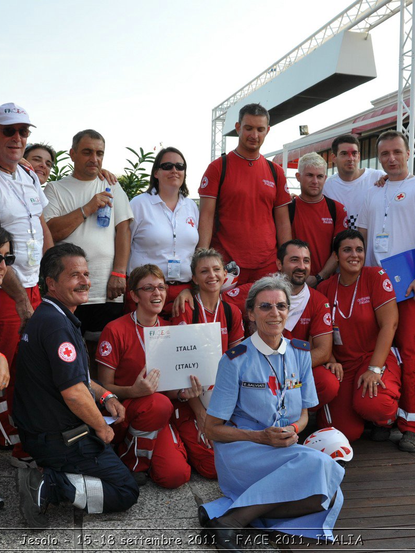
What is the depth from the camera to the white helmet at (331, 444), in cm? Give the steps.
Opposite edges: (307, 437), (352, 458)
Real size across the view ≈ 31.2 cm
Size in pixels = √((352 - 307)² + (458 - 437)²) = 50 px
Focal length ≈ 560 px
Depth = focal length · real size / size in pixels = 560 · 31.2 / 50 = 349.4 cm
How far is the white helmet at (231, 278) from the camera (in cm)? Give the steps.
Opposite edges: (233, 260), (228, 289)
Real size across the view ≈ 23.1 cm
Size in pixels = √((233 - 228)² + (289 - 260)²) = 29 px
Depth = focal length · real size / size in pixels = 560 · 23.1 / 29 = 446.1 cm
